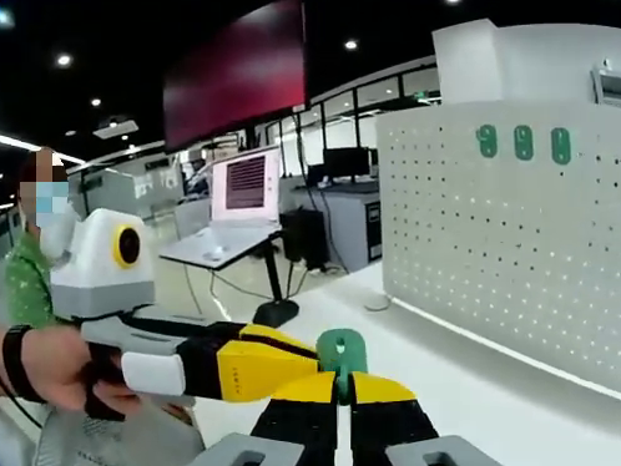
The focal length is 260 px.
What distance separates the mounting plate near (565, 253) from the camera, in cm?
20.6 cm
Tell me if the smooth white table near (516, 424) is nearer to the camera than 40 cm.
Yes
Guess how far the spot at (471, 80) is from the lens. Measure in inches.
74.8 in
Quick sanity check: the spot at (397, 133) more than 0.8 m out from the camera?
No
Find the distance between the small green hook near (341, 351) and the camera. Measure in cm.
12.1 cm
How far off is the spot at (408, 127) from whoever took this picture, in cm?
38.7 cm
